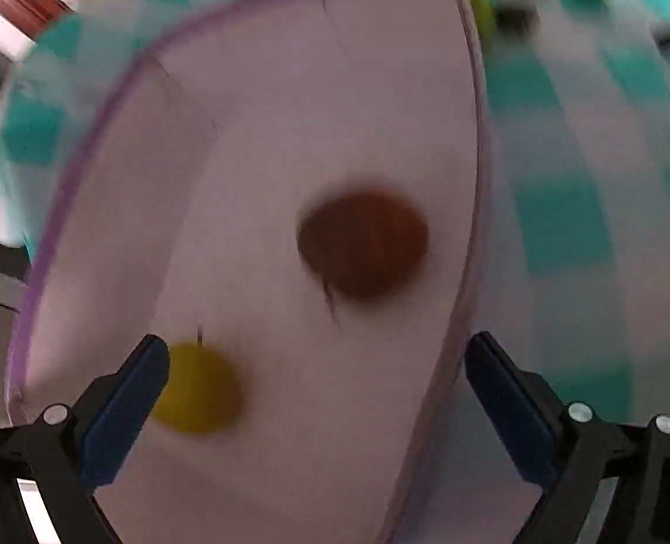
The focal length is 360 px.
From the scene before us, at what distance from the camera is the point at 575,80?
0.638 feet

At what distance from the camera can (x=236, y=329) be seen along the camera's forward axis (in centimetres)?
23.9

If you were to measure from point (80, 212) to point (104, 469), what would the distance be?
216 mm

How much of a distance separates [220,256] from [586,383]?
0.846 feet

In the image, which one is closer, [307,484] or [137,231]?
[307,484]

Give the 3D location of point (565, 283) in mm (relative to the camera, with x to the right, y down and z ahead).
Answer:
(126, 9, 168)

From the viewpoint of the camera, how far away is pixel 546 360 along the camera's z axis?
0.528 feet

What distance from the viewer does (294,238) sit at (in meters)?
0.241

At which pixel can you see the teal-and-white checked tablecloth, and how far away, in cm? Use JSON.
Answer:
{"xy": [576, 204], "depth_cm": 17.6}

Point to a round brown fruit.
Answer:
(363, 245)

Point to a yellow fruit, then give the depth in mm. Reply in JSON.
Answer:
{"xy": [200, 390], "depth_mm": 187}

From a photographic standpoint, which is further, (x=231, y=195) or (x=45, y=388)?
(x=231, y=195)

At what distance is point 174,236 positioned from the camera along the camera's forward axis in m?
0.289

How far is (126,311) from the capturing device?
25.5 centimetres

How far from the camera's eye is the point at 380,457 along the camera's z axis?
178 millimetres

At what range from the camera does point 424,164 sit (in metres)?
0.218

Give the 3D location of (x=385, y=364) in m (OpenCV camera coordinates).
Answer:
(0.028, 0.051, 0.194)

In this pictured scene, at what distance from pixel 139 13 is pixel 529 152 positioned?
1.212 feet

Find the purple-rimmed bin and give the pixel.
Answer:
[477, 181]

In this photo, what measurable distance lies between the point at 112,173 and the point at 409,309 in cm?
23.1

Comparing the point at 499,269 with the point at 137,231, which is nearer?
the point at 499,269
